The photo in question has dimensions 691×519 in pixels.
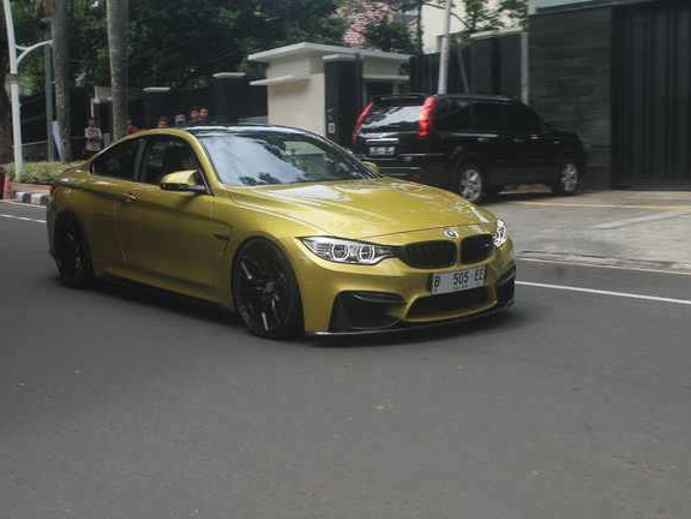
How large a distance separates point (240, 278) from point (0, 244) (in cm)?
670

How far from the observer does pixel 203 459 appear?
12.4 feet

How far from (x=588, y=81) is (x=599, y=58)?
1.50ft

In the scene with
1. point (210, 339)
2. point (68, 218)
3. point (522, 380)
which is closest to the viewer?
point (522, 380)

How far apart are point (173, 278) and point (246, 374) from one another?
1.85 metres

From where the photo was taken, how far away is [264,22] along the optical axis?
38.0 metres

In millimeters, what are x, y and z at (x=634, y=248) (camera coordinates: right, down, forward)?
(3104, -123, 9575)

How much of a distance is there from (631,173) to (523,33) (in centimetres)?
373

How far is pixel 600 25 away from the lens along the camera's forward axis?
16.3m

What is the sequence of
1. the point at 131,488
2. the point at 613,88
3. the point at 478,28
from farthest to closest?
the point at 478,28, the point at 613,88, the point at 131,488

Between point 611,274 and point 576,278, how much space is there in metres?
0.40

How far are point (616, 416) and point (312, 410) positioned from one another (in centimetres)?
146

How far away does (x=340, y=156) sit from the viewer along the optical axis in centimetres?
727

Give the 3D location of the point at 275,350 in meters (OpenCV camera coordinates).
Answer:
(-0.44, 0.57, 5.59)

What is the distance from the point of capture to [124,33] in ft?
69.1

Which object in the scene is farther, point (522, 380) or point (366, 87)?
point (366, 87)

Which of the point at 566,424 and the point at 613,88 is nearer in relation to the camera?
the point at 566,424

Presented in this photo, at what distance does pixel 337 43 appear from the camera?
39.4 metres

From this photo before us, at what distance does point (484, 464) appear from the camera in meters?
3.65

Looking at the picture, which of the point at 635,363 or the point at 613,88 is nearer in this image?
the point at 635,363

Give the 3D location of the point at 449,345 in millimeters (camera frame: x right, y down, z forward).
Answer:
(652, 539, 5578)

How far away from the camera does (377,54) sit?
78.1 ft

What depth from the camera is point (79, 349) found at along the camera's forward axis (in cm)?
580
